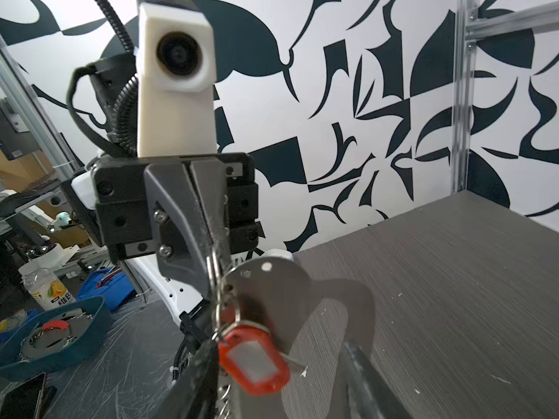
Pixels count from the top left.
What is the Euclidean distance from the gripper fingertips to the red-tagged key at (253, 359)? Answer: 0.019m
